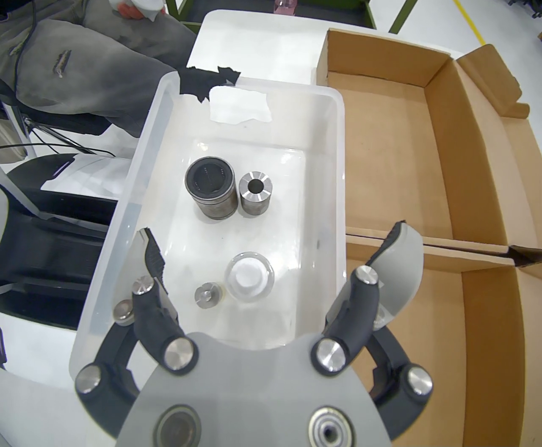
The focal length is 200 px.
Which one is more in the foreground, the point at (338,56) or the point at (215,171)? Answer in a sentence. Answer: The point at (215,171) sits closer.
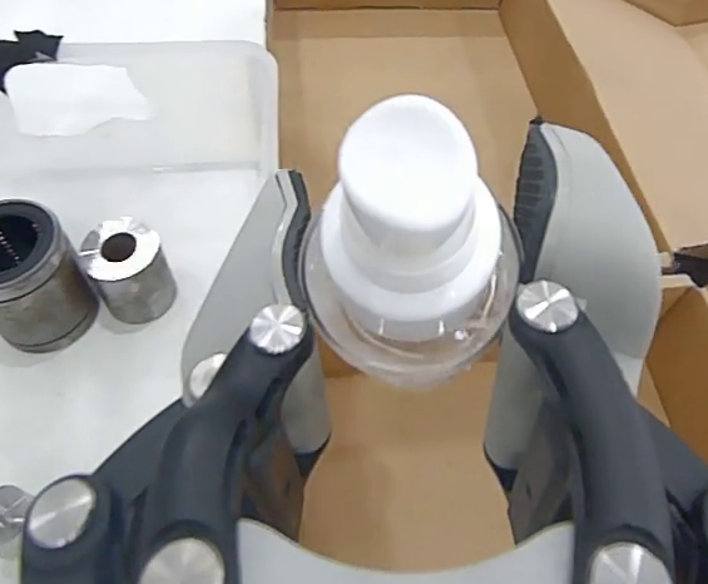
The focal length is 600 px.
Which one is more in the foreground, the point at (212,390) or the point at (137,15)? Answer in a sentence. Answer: The point at (212,390) sits closer.
